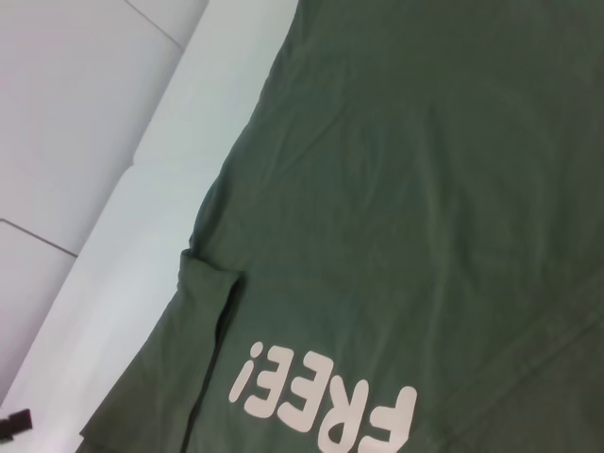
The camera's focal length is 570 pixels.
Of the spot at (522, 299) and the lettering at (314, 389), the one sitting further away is the lettering at (314, 389).
